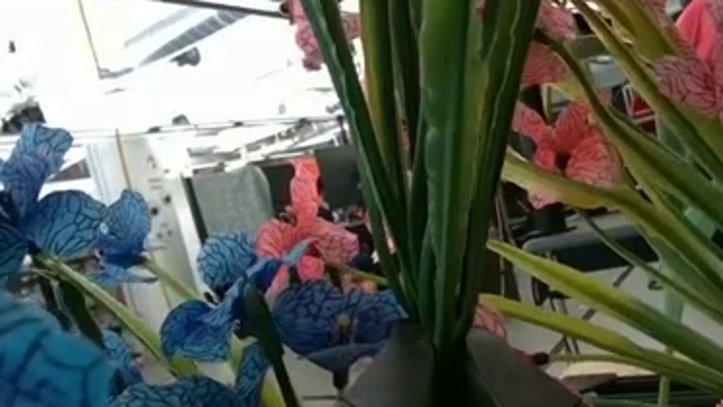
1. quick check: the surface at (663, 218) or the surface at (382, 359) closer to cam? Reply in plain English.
The nearer one is the surface at (382, 359).
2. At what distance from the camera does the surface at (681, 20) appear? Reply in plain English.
Roughly 0.124m.
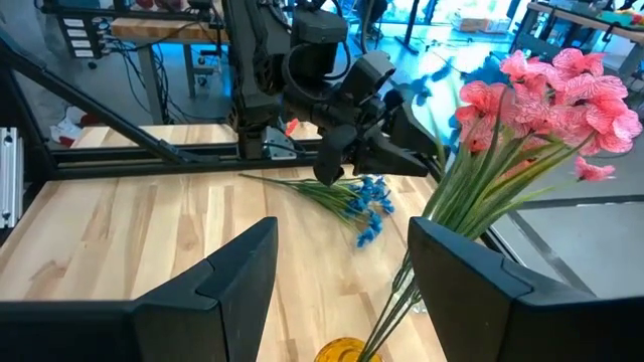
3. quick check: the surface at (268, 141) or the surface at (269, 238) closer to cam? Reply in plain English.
The nearer one is the surface at (269, 238).
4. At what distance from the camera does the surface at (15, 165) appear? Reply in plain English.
Roughly 0.494m.
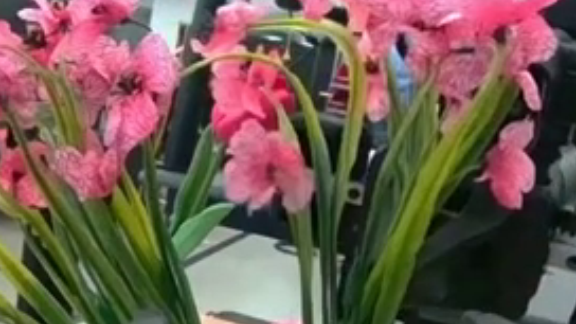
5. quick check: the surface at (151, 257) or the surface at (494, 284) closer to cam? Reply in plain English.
The nearer one is the surface at (151, 257).
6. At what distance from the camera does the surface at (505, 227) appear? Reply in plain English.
Roughly 0.271m.
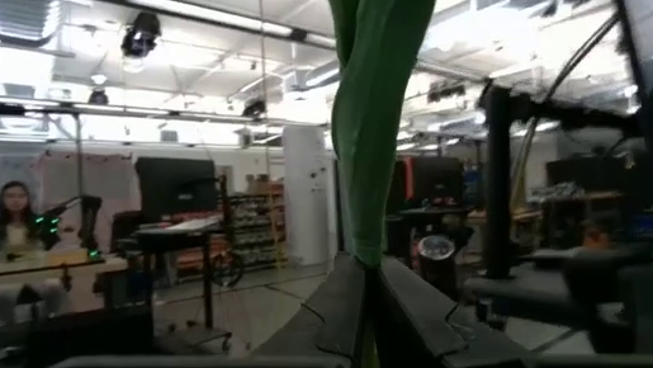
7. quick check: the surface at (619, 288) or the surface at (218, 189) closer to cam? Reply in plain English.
The nearer one is the surface at (619, 288).
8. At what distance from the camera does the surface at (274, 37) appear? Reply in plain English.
Roughly 2.981m.
